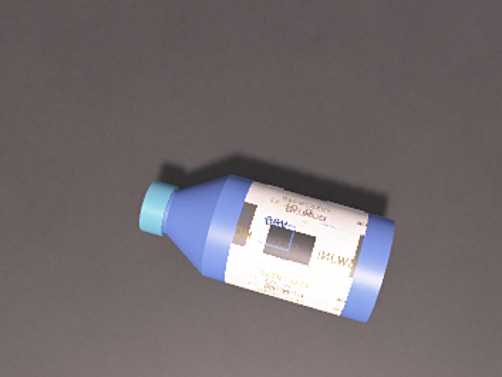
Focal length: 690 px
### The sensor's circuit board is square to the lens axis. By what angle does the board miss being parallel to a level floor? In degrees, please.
15

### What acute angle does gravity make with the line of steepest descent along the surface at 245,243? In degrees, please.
70

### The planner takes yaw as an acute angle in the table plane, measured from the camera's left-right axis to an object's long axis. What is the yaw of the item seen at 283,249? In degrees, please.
17

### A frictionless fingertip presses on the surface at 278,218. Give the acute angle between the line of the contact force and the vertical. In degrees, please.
15

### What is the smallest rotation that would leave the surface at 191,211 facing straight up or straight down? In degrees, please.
32

